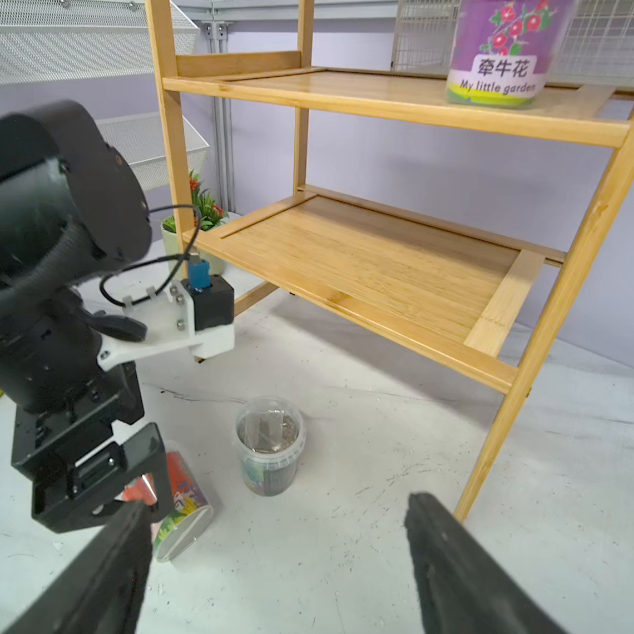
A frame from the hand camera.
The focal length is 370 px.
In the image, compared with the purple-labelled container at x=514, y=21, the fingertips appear lower.
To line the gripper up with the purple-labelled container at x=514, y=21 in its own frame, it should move 12.4 cm to the right and 12.3 cm up.
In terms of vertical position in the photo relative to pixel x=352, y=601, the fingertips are further up.
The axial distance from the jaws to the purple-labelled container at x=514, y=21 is 17.8 cm.
